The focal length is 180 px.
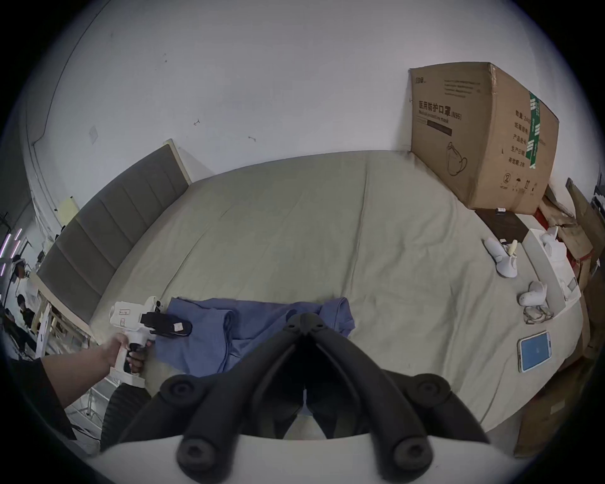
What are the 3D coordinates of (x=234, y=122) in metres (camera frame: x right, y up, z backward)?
(-0.403, 0.713, -0.860)

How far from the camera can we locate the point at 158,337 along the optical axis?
0.970ft

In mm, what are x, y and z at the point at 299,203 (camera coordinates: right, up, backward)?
(-9, 131, -585)

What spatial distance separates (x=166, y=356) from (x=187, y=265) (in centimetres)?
27.9

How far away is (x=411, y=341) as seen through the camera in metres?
0.234

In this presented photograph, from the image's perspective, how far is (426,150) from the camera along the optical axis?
67.1 centimetres

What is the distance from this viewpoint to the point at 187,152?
3.243ft

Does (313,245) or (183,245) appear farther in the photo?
(183,245)

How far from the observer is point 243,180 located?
2.831 feet

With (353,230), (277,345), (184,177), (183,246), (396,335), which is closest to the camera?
(277,345)

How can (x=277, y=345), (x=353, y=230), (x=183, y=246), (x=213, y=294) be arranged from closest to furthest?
1. (x=277, y=345)
2. (x=213, y=294)
3. (x=353, y=230)
4. (x=183, y=246)

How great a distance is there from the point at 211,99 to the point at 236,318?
115.6 centimetres

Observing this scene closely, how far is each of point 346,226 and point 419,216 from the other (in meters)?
0.223

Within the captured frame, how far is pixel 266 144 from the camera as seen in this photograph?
956mm

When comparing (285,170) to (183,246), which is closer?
(183,246)

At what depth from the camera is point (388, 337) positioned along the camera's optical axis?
0.825 ft

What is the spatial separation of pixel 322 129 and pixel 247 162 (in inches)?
20.09

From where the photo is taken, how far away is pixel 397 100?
67.7 cm

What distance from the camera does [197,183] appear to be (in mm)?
1073

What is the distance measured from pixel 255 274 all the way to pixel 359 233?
0.888 feet

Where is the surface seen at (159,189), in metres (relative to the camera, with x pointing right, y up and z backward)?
(-0.895, 0.334, -0.859)

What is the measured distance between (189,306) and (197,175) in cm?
112.8

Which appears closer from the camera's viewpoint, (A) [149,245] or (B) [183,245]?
(B) [183,245]
